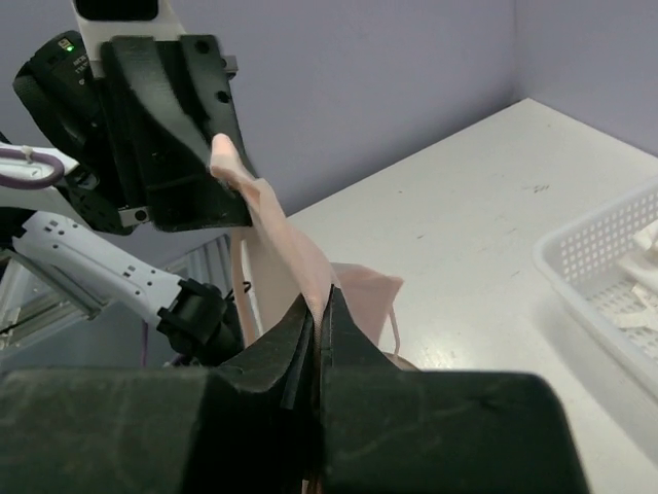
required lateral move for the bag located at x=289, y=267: Left
